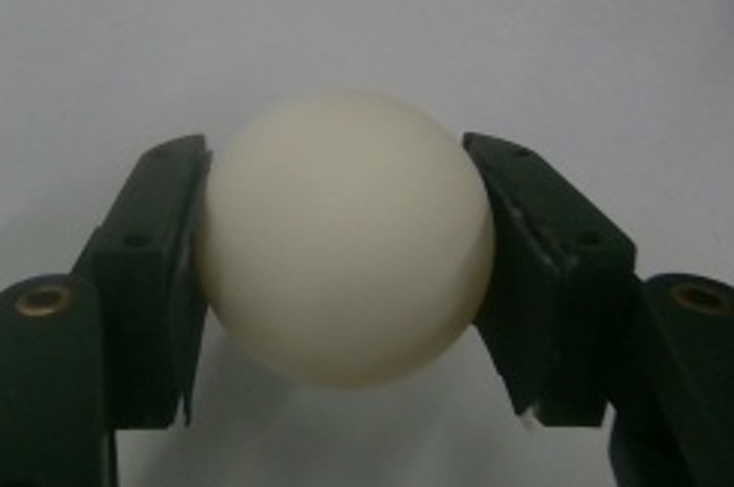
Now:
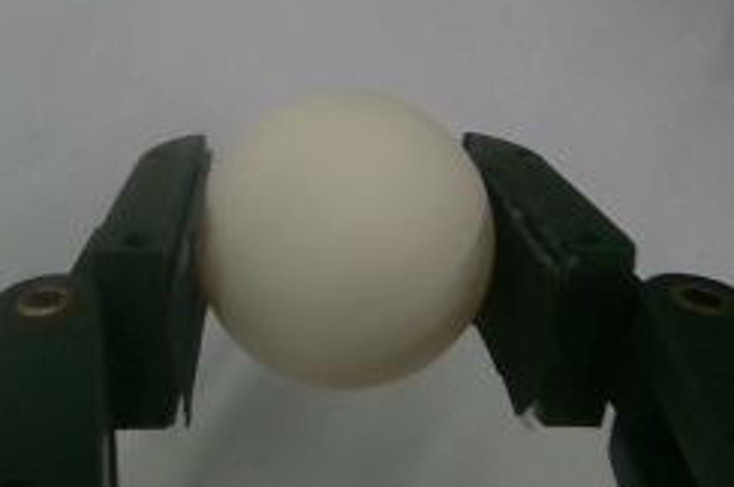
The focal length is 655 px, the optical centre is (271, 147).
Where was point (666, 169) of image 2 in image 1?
[673, 141]
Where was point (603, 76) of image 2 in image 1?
[598, 38]
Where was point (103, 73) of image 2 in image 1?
[18, 50]
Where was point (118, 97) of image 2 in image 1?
[35, 77]
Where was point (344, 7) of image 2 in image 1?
out of view
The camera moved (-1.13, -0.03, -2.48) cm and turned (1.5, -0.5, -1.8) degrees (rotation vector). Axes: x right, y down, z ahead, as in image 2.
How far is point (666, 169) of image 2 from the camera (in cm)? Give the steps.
Match in image 1: (673, 141)
Lens distortion: small
Without the rotation = (673, 141) rotated by (-1.5, 0.5, 1.8) degrees = (681, 171)
Disparity in x = 681 - 666 = 15 px
Pixels from centre = 681 - 271 = 410 px
Depth = (focal length * move right - pixels from centre * move ahead) / disparity = (655 * (-1.13) - 410 * (-2.48)) / 15 = (-740.15 - (-1016.8)) / 15 = 276.65 / 15 = 18.4 cm
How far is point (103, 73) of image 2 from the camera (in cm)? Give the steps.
Match in image 1: (18, 50)
Lens distortion: small
Without the rotation = (18, 50) rotated by (-1.5, 0.5, 1.8) degrees = (28, 60)
Disparity in x = 28 - 103 = -75 px
Pixels from centre = 28 - 271 = -243 px
Depth = (focal length * move right - pixels from centre * move ahead) / disparity = (655 * (-1.13) - (-243) * (-2.48)) / (-75) = (-740.15 - 602.64) / (-75) = -1342.79 / (-75) = 17.9 cm
